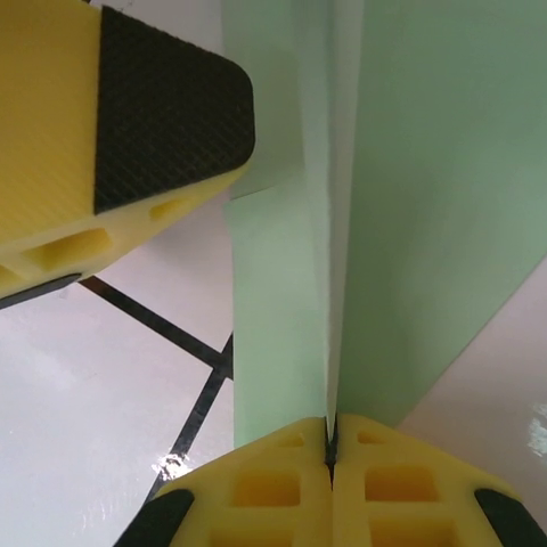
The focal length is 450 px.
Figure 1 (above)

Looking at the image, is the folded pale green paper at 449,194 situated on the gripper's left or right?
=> Right
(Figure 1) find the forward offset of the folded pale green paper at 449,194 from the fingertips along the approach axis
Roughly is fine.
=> Roughly 3 centimetres
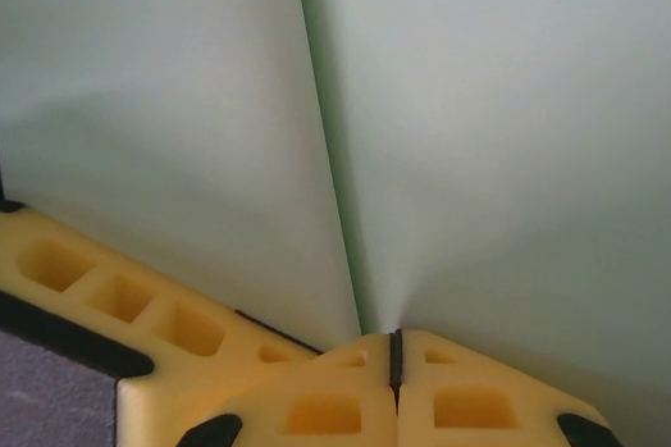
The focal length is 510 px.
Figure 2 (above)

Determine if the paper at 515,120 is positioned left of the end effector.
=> Nope
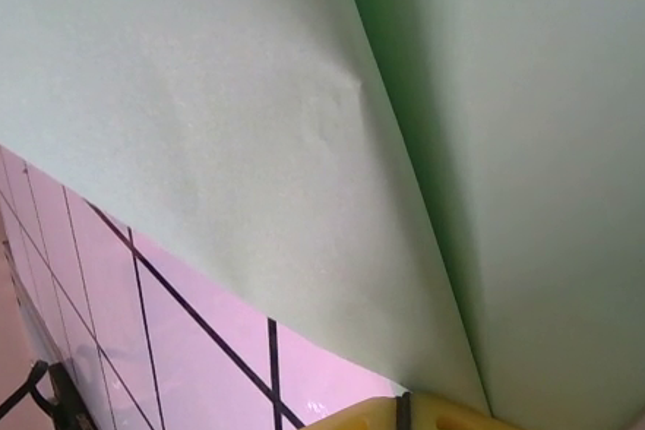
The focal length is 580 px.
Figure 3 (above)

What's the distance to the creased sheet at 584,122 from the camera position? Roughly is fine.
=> Roughly 6 centimetres
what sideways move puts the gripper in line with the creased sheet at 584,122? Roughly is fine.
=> 2 centimetres to the right
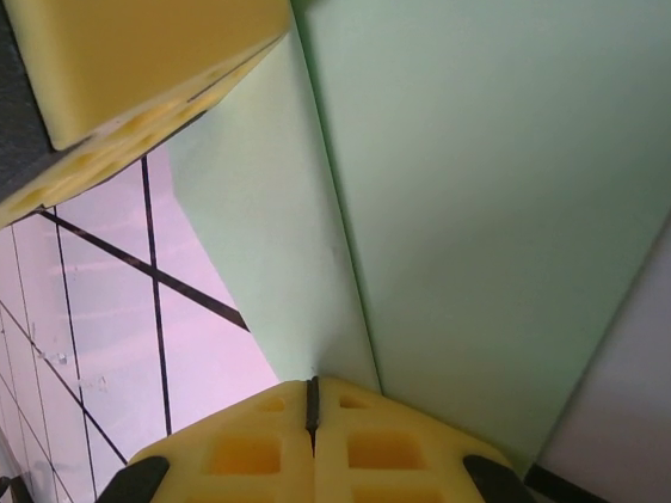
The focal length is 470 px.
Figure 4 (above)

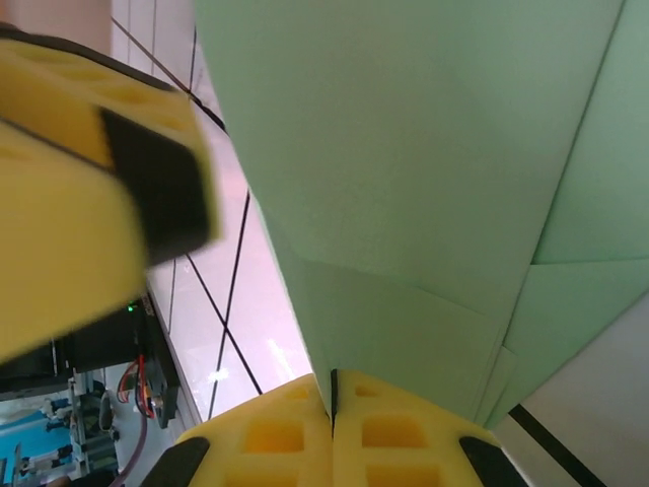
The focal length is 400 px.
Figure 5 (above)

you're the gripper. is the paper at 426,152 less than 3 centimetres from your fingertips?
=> Nope
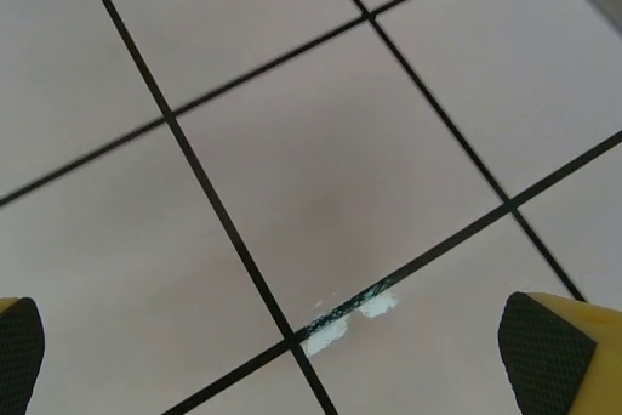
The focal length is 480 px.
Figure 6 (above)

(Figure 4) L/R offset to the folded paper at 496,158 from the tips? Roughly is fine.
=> 2 centimetres to the right
